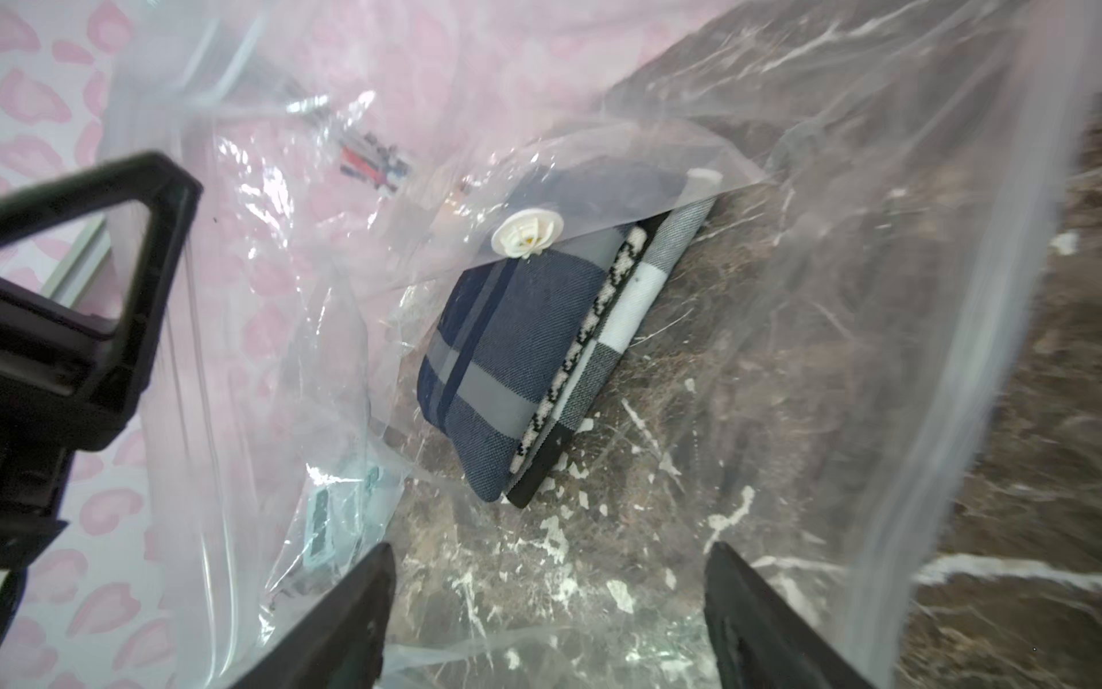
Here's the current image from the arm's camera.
Prompt: At which pixel can you see a round white valve, and how far away, in m? Not visible? Then just say 'N/A'.
Response: column 528, row 235, 0.290 m

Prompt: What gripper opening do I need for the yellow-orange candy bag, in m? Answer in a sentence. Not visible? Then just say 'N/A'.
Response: N/A

